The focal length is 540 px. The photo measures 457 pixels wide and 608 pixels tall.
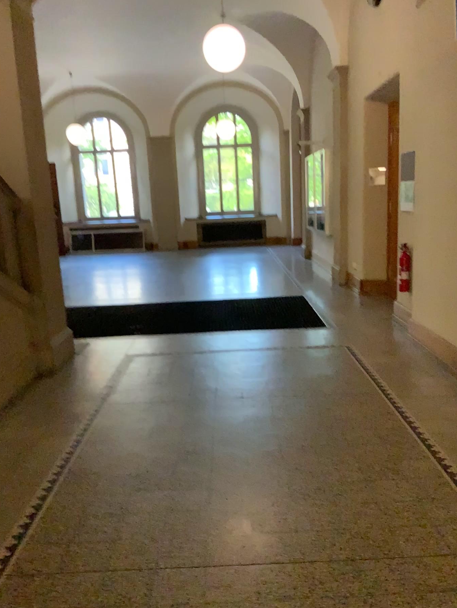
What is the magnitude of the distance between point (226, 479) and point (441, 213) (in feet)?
9.38

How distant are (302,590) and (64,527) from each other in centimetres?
112

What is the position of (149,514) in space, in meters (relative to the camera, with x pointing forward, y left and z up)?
(2.54, 0.37, -0.99)

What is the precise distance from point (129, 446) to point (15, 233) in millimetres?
2157

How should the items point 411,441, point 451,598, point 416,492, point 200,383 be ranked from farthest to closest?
point 200,383 > point 411,441 > point 416,492 > point 451,598

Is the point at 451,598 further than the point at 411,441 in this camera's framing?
No

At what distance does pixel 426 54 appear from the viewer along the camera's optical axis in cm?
457

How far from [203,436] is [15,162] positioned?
276cm

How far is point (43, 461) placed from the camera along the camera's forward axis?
3109 millimetres

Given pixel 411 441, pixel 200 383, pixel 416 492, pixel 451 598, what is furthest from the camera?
pixel 200 383

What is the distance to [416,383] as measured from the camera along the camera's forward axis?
404cm

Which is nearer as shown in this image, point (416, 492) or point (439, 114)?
point (416, 492)

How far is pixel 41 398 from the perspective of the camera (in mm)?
4138

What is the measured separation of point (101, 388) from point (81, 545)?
2010mm

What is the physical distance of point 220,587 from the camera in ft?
6.75

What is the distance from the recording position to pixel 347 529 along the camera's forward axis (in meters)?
2.36

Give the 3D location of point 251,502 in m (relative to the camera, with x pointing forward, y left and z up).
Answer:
(2.61, -0.11, -0.96)

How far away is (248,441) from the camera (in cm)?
326

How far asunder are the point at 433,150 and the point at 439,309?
133cm

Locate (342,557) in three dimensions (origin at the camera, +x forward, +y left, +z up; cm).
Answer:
(219, -46, -103)

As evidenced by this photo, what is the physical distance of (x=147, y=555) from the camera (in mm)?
2258

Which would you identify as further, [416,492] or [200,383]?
[200,383]

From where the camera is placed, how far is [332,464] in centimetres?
293
